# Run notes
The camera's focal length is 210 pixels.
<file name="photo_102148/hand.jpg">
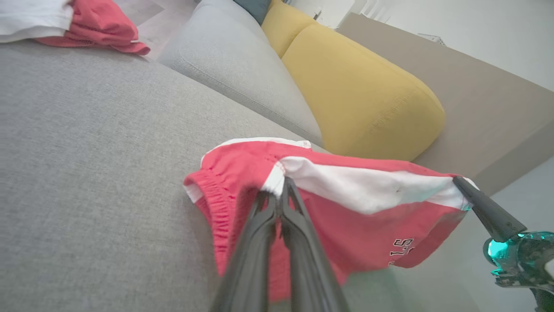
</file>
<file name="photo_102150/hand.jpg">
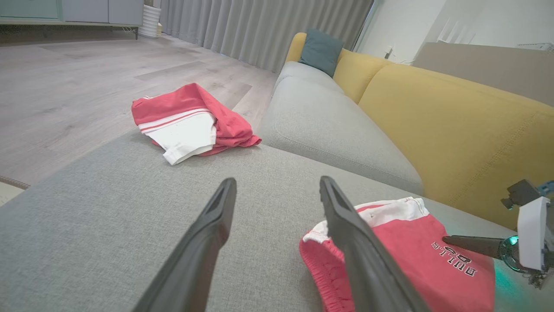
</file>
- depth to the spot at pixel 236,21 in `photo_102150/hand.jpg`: 125.6 in
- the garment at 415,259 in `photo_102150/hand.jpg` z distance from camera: 10.7 in
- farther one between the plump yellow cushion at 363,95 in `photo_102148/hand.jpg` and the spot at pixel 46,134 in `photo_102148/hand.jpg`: the plump yellow cushion at 363,95 in `photo_102148/hand.jpg`
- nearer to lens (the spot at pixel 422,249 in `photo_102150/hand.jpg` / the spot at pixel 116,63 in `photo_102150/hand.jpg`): the spot at pixel 422,249 in `photo_102150/hand.jpg`
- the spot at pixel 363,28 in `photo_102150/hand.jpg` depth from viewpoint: 122.1 in
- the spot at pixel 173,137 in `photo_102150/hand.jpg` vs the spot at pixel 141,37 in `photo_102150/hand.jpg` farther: the spot at pixel 141,37 in `photo_102150/hand.jpg`
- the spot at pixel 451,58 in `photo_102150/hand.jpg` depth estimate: 48.7 in
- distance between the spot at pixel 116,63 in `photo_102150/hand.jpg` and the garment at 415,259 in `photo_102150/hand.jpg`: 84.5 in
